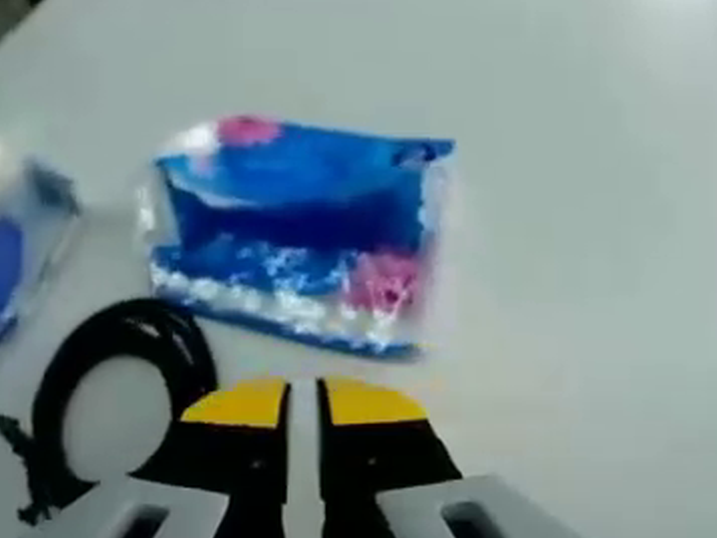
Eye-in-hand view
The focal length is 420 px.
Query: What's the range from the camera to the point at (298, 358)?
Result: 167 mm.
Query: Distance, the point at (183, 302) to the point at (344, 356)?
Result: 75 mm.
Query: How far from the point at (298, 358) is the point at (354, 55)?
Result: 193 mm.
